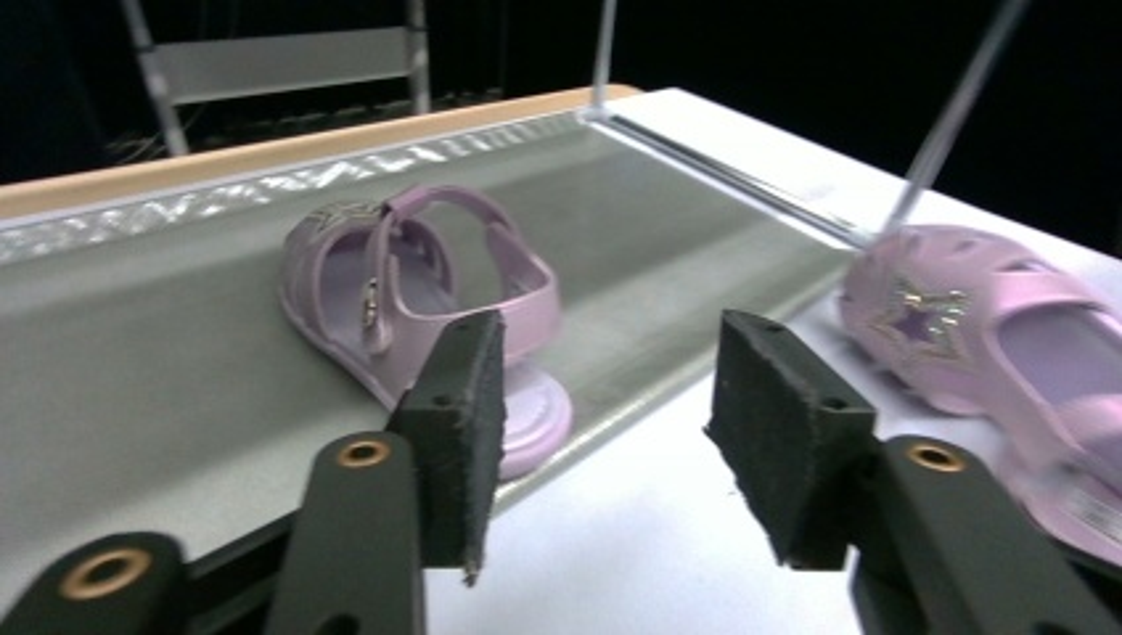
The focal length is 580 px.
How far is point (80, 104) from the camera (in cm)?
116.0
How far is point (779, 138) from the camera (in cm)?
49.1
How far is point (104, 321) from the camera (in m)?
0.243
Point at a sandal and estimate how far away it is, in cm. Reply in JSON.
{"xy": [369, 279], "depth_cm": 19.0}
